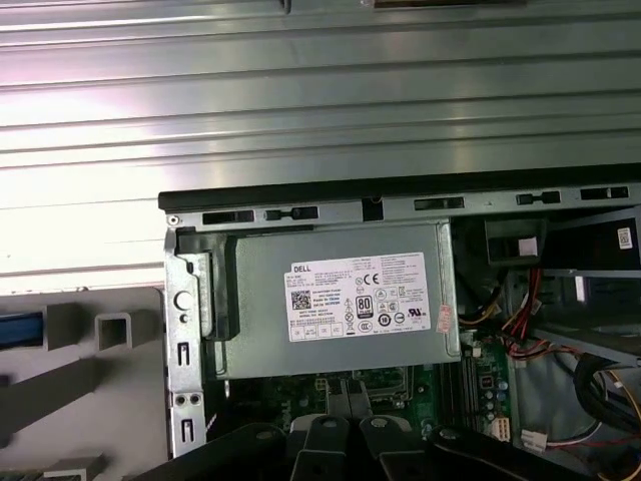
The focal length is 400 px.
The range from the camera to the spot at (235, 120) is 15.1in.
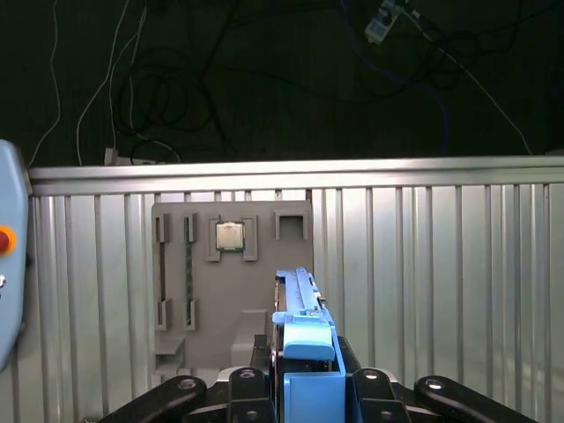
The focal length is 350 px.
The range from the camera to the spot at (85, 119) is 51.0in.
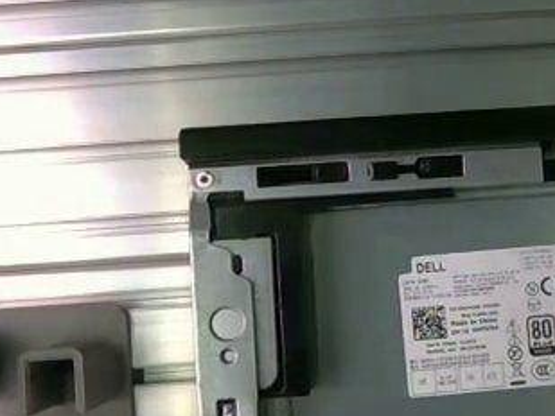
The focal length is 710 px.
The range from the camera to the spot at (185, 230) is 15.0in.
